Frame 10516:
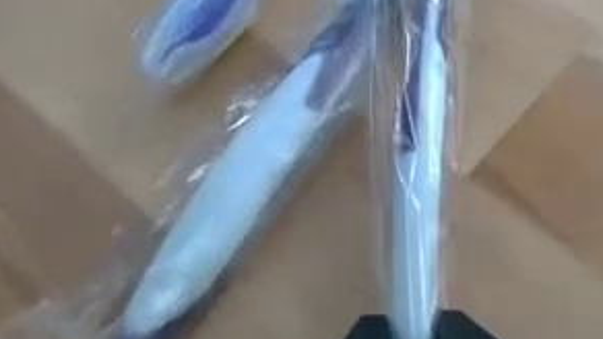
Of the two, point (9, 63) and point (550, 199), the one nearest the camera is point (550, 199).
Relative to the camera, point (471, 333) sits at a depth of 91 mm.
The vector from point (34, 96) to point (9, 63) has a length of 11 mm.
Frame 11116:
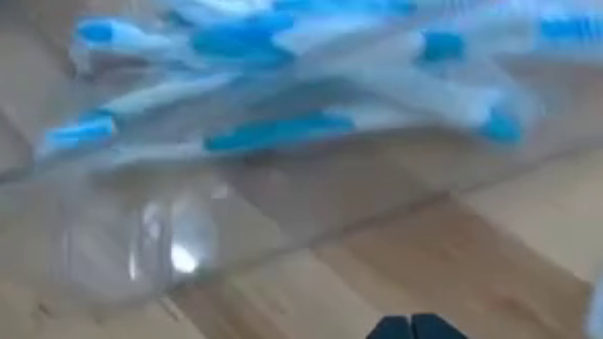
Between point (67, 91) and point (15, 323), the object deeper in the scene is point (67, 91).
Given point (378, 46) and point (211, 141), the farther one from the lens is point (211, 141).
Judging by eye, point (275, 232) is 231 mm from the camera.
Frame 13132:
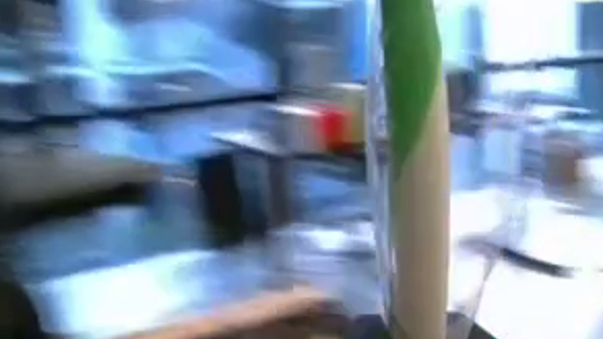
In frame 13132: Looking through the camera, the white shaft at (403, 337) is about 88 mm away.
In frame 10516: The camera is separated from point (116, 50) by 141 mm.
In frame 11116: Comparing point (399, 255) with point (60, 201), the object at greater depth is point (60, 201).
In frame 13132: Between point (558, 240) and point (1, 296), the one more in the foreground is point (1, 296).
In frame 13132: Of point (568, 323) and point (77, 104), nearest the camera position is point (568, 323).
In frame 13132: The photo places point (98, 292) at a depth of 3407 mm.
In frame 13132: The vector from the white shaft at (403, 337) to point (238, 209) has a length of 3790 mm.
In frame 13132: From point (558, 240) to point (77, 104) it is 2654 mm.
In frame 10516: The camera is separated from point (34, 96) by 139 mm.
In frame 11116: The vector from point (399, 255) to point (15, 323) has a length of 149 mm.
